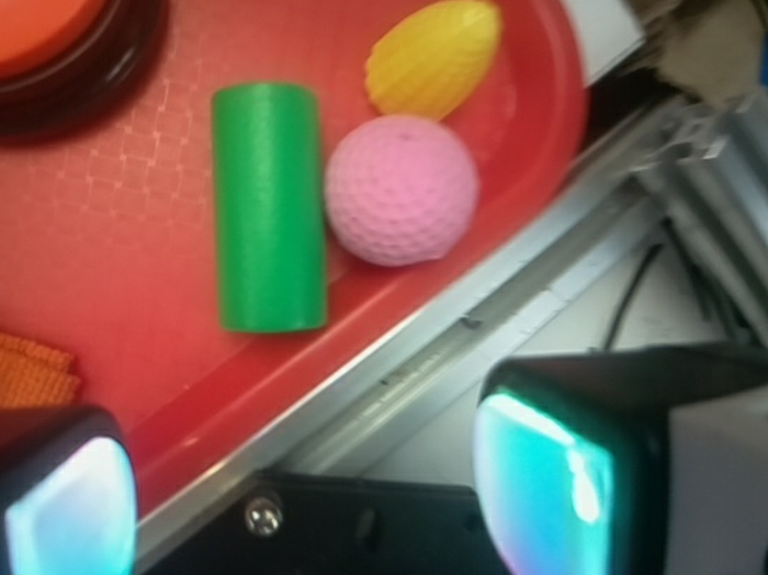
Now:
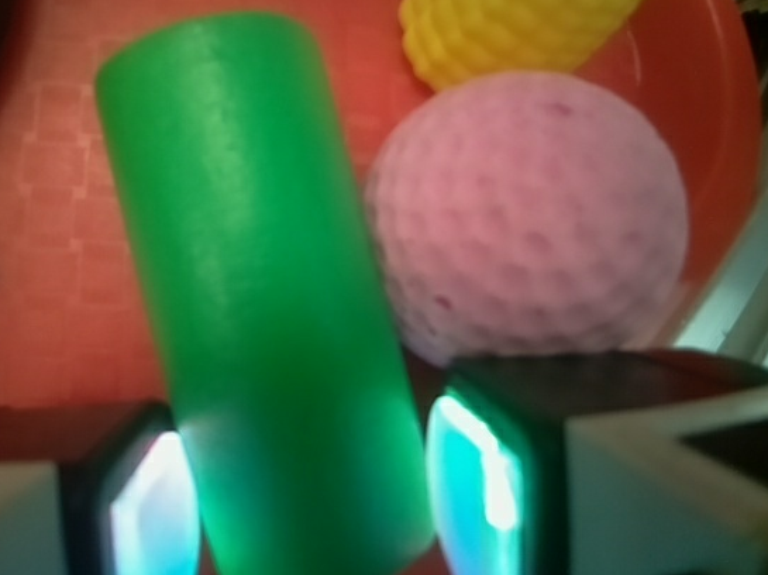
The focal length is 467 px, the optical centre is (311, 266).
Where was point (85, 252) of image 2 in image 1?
[184, 172]
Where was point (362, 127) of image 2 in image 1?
[336, 126]
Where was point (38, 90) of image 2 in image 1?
[168, 84]
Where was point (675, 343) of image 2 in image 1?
[485, 260]
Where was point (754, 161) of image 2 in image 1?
[561, 170]
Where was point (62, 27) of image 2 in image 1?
[183, 51]
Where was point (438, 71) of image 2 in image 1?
[380, 101]
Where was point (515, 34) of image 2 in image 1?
[413, 89]
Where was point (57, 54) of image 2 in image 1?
[179, 65]
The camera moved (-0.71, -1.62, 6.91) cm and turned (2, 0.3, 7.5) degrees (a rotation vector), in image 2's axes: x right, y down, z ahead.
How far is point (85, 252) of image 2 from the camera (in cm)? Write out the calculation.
Match in image 1: (184, 172)
Lens distortion: small
Corrected for the turn = (184, 172) rotated by (-2, -0.3, -7.5) degrees = (172, 206)
Disparity in x = 172 - 85 = 87 px
Pixels from centre = 172 - 311 = -139 px
Depth = (focal length * move right - pixels from centre * move ahead) / disparity = (467 * (-0.71) - (-139) * 6.91) / 87 = (-331.57 - (-960.49)) / 87 = 628.92 / 87 = 7.2 cm
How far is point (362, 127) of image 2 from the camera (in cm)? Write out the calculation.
Match in image 1: (336, 126)
Lens distortion: small
Corrected for the turn = (336, 126) rotated by (-2, -0.3, -7.5) degrees = (316, 142)
Disparity in x = 316 - 362 = -46 px
Pixels from centre = 316 - 311 = 5 px
Depth = (focal length * move right - pixels from centre * move ahead) / disparity = (467 * (-0.71) - 5 * 6.91) / (-46) = (-331.57 - 34.55) / (-46) = -366.12 / (-46) = 8.0 cm
